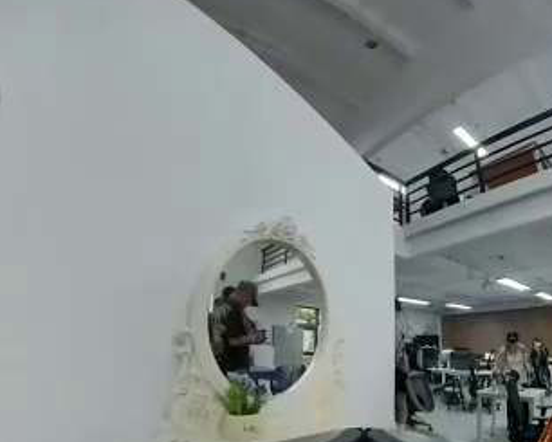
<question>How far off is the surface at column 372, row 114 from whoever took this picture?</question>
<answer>Approximately 206 inches</answer>
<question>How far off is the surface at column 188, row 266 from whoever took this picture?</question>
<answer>Approximately 35 inches</answer>
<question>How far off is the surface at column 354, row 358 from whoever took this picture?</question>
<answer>Approximately 39 inches</answer>
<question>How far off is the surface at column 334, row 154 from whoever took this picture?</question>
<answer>Approximately 55 inches</answer>
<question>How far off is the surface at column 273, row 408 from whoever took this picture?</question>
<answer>Approximately 31 inches</answer>
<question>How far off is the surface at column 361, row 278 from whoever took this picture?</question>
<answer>Approximately 46 inches</answer>
